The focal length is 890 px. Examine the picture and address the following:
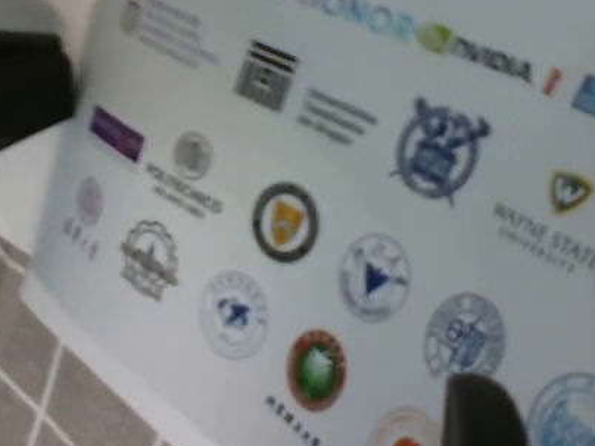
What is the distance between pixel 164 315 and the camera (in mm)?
233

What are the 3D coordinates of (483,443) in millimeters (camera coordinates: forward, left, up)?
(96, -20, -23)

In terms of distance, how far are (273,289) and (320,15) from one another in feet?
0.210

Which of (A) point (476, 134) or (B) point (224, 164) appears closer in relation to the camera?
(A) point (476, 134)

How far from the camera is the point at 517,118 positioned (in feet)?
0.568

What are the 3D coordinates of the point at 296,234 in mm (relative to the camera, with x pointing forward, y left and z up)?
(204, 0, -3)

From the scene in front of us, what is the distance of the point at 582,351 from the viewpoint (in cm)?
17.1

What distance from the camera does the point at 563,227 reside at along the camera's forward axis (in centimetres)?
17.1

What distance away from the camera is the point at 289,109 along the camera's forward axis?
0.202 meters

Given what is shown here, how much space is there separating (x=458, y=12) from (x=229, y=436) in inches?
4.67

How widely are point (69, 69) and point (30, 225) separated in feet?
0.182

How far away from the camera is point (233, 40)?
0.683ft

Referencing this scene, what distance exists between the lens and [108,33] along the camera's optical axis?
232mm

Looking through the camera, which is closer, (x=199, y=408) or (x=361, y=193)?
(x=361, y=193)

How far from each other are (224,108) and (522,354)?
0.088m

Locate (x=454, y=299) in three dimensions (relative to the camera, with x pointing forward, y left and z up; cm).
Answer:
(18.4, -3.2, -1.6)

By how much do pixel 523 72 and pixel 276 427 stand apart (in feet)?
0.335

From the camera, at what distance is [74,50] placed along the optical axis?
0.790ft

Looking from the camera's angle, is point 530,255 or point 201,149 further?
point 201,149

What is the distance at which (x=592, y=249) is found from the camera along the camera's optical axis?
168 mm

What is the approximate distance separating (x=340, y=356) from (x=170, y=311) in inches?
2.07
